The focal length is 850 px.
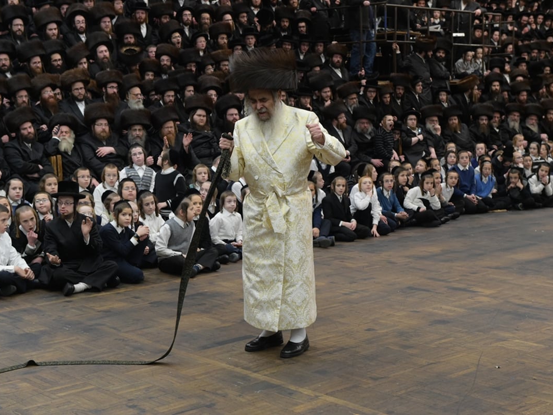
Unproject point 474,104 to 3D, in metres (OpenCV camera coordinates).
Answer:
(3.70, -1.92, 15.82)

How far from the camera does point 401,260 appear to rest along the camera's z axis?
8.73m

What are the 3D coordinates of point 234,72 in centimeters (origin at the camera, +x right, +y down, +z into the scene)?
(-27, -85, 534)

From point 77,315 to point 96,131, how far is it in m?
4.79

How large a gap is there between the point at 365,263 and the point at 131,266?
2.38m

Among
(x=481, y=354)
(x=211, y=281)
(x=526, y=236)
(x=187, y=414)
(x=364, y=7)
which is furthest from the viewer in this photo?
(x=364, y=7)

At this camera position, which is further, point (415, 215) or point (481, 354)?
point (415, 215)

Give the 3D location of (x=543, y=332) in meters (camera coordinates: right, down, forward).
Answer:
(1.85, 0.87, 5.87)

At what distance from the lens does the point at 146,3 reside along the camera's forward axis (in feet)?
46.7

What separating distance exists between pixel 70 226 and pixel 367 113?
22.4 ft

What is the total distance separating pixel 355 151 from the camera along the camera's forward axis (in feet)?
43.0

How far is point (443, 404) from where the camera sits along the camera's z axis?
14.6ft

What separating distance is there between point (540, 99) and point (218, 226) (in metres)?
10.8

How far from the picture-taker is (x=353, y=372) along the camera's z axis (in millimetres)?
5038

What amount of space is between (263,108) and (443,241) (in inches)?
200

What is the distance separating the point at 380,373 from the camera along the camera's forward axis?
502 centimetres

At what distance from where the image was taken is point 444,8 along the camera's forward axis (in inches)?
713

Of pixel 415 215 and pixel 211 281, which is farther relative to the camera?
pixel 415 215

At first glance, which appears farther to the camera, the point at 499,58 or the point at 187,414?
the point at 499,58

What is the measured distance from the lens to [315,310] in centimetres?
551

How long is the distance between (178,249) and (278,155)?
132 inches

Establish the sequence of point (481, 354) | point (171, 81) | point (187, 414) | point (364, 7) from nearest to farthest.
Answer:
point (187, 414)
point (481, 354)
point (171, 81)
point (364, 7)

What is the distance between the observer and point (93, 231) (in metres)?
7.88
